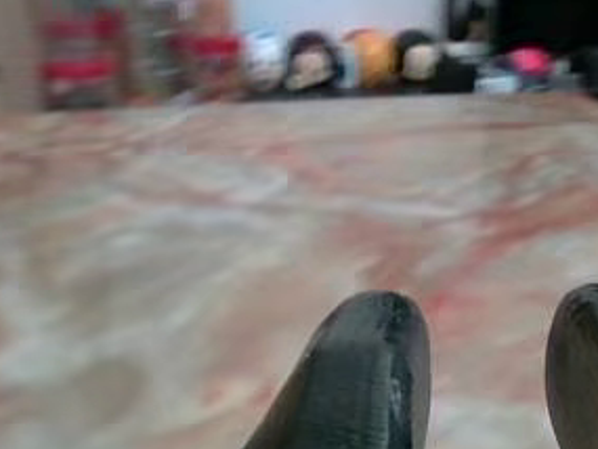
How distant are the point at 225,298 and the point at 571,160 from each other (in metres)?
0.383

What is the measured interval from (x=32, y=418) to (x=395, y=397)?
35.1cm

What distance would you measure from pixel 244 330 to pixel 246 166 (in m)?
0.302

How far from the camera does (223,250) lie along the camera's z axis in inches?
22.24

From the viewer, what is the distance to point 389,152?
78.0cm

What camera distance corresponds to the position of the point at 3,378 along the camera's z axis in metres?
0.428

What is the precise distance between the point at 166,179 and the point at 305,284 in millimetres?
242

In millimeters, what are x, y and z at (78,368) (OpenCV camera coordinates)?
(-106, 71, 434)

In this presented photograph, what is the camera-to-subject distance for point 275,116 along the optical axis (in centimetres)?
92.4

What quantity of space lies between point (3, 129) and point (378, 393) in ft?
2.923

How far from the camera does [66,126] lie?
0.900 metres

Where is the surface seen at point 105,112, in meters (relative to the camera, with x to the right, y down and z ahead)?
(-0.200, -0.117, 0.940)

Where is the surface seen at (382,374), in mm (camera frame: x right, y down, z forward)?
(8, 14, 76)

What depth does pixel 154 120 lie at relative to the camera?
915mm

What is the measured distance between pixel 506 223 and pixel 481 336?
0.555ft

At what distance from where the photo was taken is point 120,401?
1.320 feet

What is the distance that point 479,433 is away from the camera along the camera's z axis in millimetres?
360

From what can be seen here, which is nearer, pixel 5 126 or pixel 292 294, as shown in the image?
pixel 292 294

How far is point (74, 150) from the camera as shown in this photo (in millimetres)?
820
